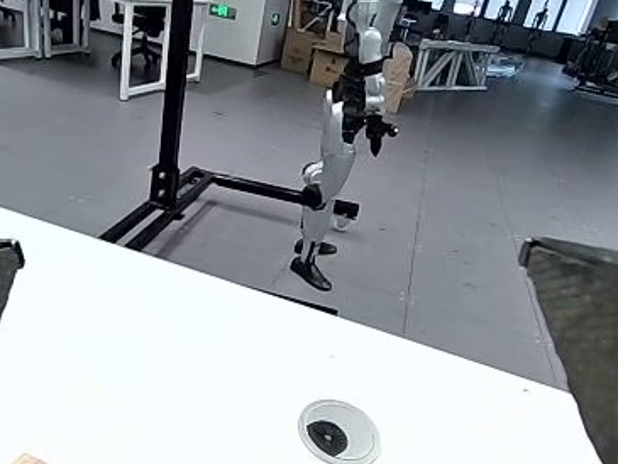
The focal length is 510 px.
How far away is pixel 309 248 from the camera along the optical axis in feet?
6.139

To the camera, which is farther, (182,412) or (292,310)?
(292,310)

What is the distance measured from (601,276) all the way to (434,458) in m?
0.330

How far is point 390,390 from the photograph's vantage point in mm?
416

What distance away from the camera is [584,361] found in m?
0.080

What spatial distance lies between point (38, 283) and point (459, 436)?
369 millimetres

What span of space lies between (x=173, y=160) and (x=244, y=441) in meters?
1.581

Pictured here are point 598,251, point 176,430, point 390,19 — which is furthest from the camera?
point 390,19

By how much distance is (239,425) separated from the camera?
1.162 ft

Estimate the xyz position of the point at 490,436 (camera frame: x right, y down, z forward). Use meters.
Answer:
(0.134, 0.152, 0.395)

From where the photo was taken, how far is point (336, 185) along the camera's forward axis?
68.11 inches

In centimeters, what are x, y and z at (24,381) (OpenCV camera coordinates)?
(-19.8, 10.4, 34.8)

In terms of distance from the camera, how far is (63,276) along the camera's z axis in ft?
1.504

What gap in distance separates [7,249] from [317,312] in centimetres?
41.0

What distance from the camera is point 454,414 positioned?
0.408 m

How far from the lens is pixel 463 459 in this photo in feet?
1.214

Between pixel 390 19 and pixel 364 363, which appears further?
pixel 390 19

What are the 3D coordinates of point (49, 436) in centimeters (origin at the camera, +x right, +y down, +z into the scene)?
(-16.3, 12.8, 31.5)

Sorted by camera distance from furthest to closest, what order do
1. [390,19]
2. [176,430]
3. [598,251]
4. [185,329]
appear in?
[390,19] > [185,329] > [176,430] > [598,251]

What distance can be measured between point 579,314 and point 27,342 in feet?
1.305

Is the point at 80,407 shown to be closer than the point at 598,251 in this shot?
No

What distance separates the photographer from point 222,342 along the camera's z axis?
1.392ft
